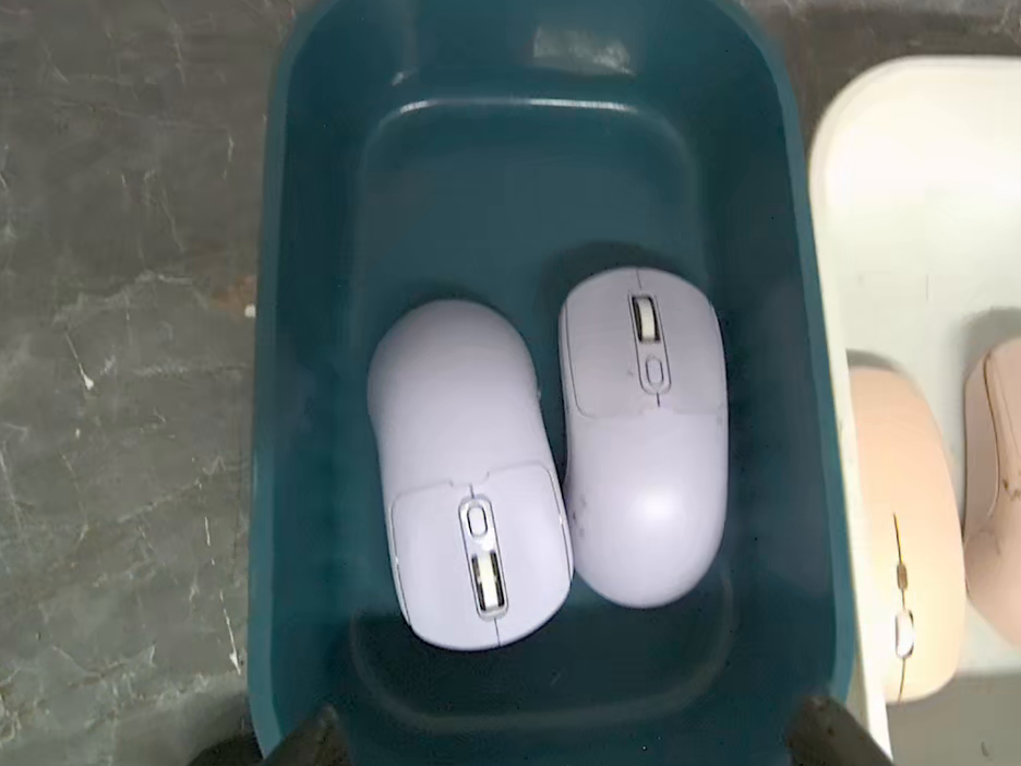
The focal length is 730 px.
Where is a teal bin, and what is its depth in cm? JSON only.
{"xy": [536, 122], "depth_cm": 29.2}
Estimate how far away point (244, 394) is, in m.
0.263
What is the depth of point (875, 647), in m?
0.209
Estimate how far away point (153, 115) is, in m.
0.279
